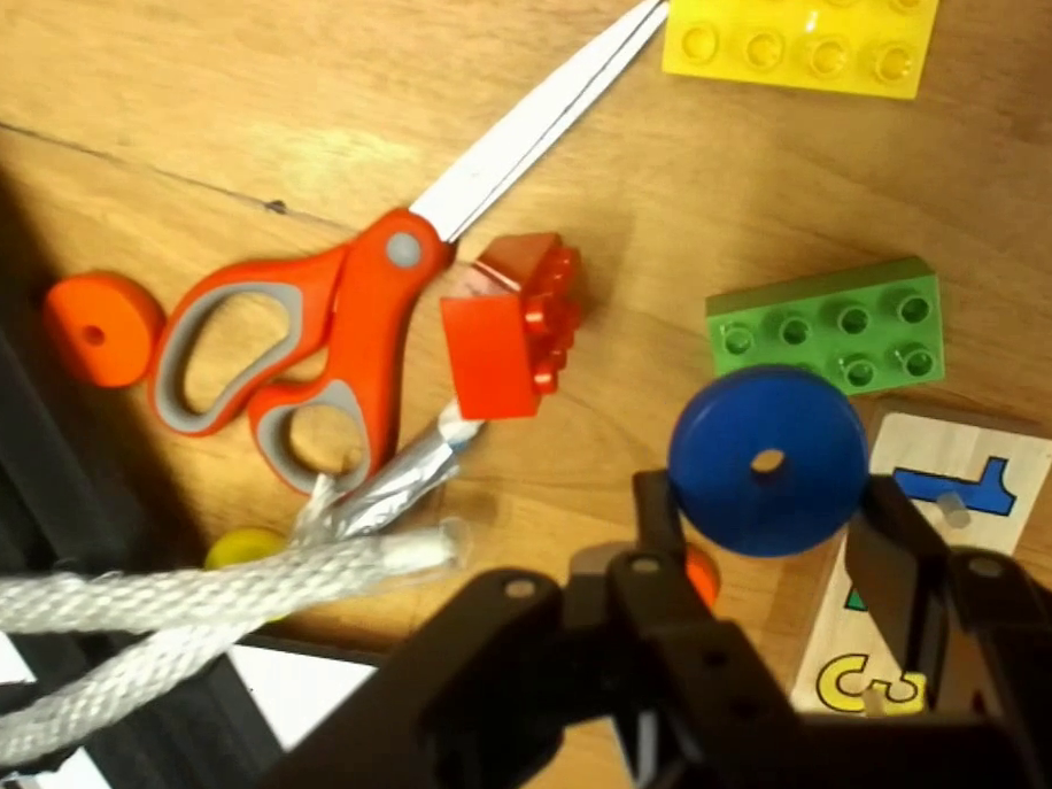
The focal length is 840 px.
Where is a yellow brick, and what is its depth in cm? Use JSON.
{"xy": [795, 53], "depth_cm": 20.9}
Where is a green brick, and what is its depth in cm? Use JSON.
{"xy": [825, 322], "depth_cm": 23.9}
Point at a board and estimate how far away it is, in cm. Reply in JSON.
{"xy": [977, 442], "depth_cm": 25.7}
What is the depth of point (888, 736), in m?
0.09
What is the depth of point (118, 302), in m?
0.27
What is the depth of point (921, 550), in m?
0.14
